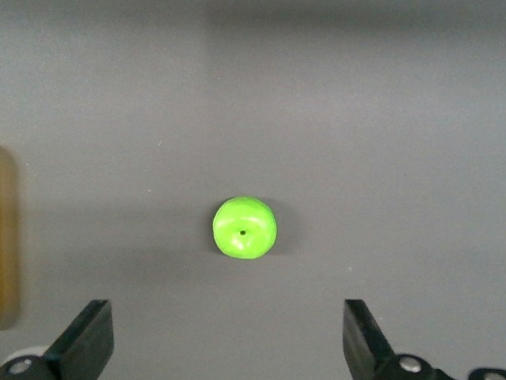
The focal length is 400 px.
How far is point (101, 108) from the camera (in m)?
0.51
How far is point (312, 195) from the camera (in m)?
0.53
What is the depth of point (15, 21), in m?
0.50
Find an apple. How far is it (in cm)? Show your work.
Pixel: (244, 224)
Endpoints: (213, 228), (276, 228)
Size in the image = 276 - 213 = 63 px
Real size ≈ 7.6 cm
Depth = focal length * real size / size in the image = 400 * 7.6 / 63 = 48.3 cm
